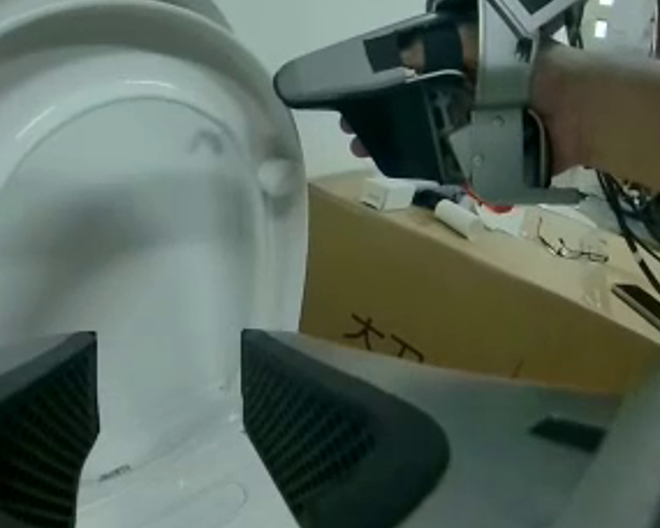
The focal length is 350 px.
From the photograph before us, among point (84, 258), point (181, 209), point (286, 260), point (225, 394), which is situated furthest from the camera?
point (225, 394)

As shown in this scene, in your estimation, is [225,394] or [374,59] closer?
[374,59]

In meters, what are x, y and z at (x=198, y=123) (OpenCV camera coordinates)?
(-0.119, -0.132, 0.297)

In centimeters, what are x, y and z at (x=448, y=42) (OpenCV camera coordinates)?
(7.8, -11.9, 18.8)

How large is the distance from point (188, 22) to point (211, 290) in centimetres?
28.2

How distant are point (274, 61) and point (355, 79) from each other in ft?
1.537

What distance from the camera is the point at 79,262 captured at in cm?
24.3

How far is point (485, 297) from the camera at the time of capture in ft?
2.041

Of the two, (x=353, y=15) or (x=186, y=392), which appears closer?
(x=186, y=392)

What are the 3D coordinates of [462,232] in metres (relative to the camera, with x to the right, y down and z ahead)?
(0.253, -0.052, 0.718)

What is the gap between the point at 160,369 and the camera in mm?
361

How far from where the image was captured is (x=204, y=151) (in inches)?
12.46

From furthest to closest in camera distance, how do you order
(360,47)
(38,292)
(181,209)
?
1. (181,209)
2. (38,292)
3. (360,47)

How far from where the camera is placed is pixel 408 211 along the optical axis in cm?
77.1

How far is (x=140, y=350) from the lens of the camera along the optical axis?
1.083ft

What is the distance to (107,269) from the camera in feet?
0.883

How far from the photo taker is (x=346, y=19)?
0.673m

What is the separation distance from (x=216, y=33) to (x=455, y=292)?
0.563 meters

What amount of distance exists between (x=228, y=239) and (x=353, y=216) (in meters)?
0.401

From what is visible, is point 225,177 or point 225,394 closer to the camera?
point 225,177

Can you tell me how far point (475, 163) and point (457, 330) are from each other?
484mm

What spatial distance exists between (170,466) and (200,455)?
40 mm

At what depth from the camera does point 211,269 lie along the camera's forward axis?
376mm
